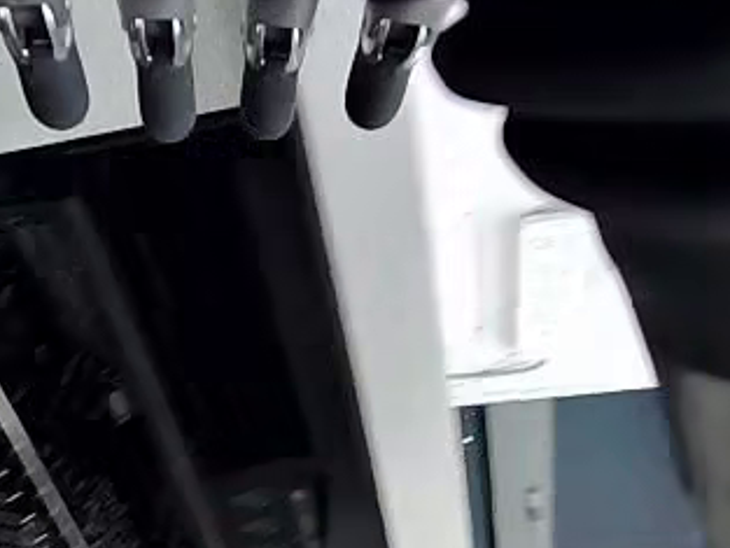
<question>From the camera, how far is the surface at (66, 546)? (in m) No need to be exact. Leave out the unit.</question>
<answer>0.45</answer>
<question>Let me check the distance from the surface at (369, 213) to the surface at (325, 138). (in m) No need to be exact. Leave out the unit.</question>
<answer>0.03</answer>
<question>Determine the additional camera distance of the surface at (404, 260) over the surface at (325, 138). (in m) No need to be exact. Leave out the unit.</question>
<answer>0.03</answer>
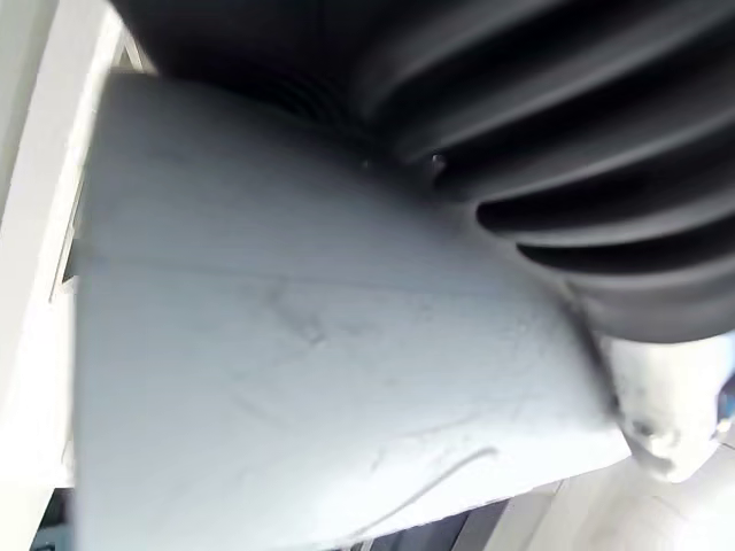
<question>From the camera, how far is the surface at (208, 325)? (in m) No need to be exact. Leave out the unit.</question>
<answer>0.05</answer>
<question>Let me check the distance from the surface at (396, 184) to the surface at (606, 317). (in m) No need to be exact. Leave out the unit.</question>
<answer>0.06</answer>
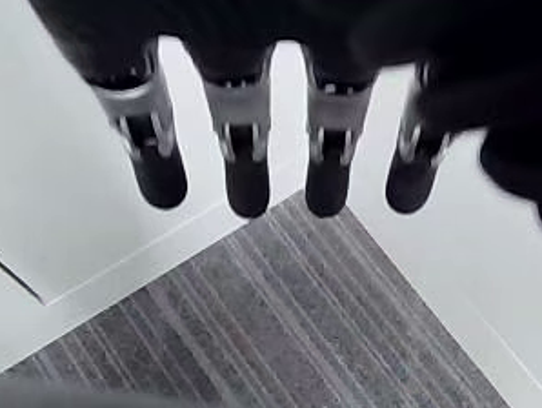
<question>From the camera, how far is the surface at (431, 62)? (in m) No need to be exact. Leave out the unit.</question>
<answer>0.07</answer>
<question>Let me check the distance from the surface at (255, 352) to the surface at (351, 46). (in m) No need to be exact. Leave out the unit.</question>
<answer>0.61</answer>
